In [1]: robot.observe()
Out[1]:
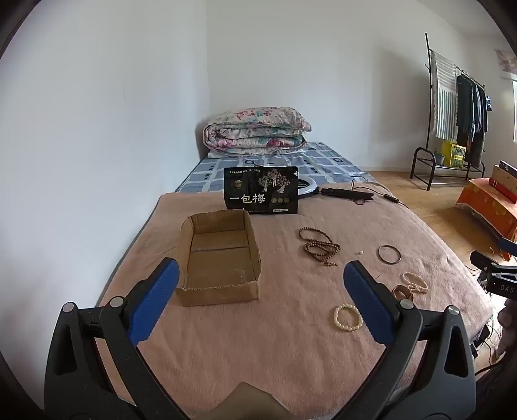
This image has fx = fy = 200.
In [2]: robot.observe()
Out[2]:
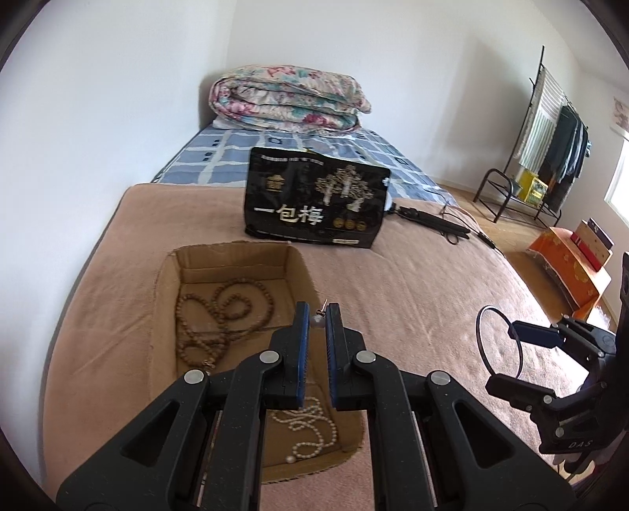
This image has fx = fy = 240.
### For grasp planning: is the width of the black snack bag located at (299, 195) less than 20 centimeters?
yes

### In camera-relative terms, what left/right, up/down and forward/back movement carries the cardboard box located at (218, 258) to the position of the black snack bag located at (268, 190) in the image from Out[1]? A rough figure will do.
13 centimeters right / 17 centimeters up / 17 centimeters forward

